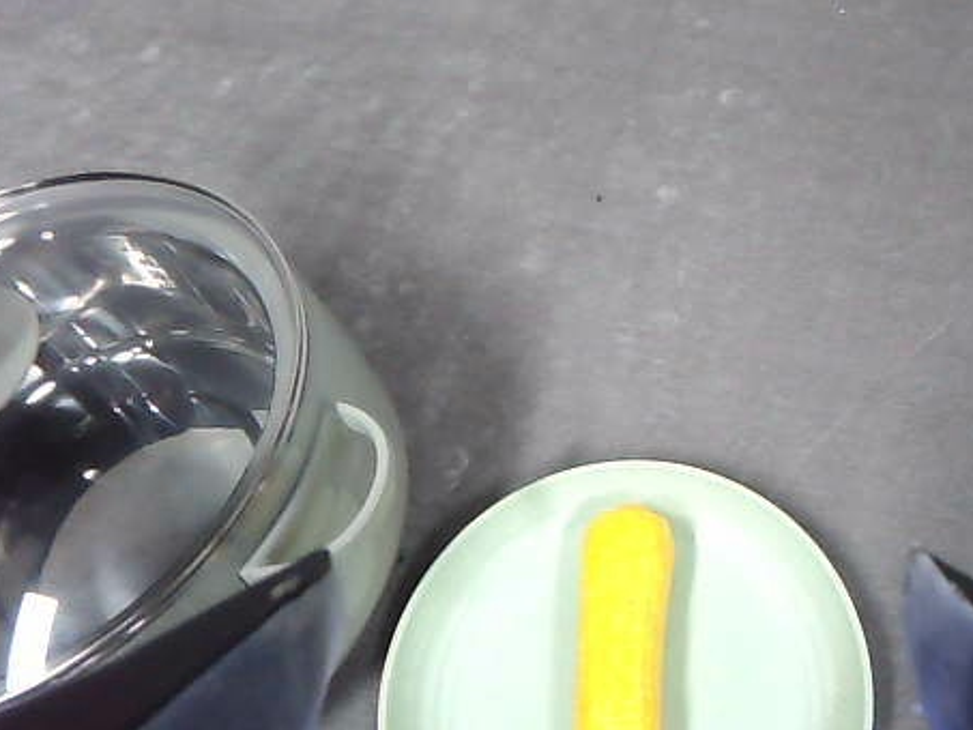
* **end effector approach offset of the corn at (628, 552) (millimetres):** 237
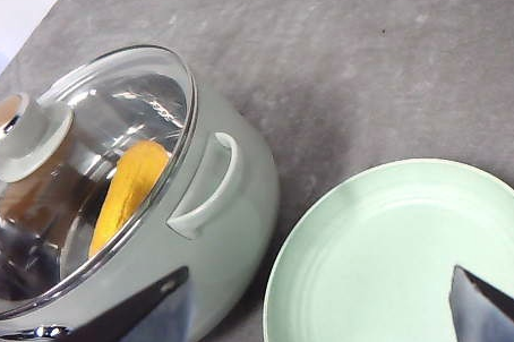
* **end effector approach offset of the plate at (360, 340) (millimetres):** 170
